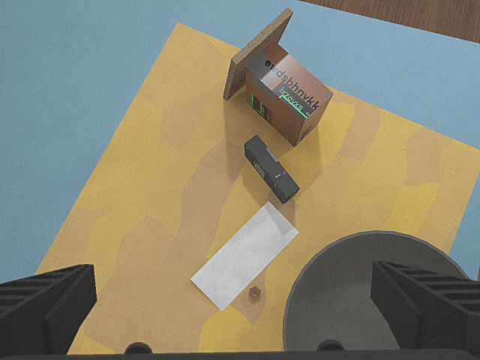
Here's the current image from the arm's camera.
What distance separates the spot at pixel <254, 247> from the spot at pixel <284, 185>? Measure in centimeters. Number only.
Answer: 8.6
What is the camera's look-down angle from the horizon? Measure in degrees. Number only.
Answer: 79
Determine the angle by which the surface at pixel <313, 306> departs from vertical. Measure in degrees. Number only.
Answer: 53
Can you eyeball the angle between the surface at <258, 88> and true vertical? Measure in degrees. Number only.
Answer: 0
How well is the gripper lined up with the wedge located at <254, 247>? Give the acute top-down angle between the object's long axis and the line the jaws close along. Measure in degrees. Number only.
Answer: 44
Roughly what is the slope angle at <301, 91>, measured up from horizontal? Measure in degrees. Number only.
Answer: 0
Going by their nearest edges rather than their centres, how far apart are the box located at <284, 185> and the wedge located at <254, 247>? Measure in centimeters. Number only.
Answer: 1.0
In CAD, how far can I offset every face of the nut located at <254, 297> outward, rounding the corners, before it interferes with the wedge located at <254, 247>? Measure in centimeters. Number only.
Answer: 0.4
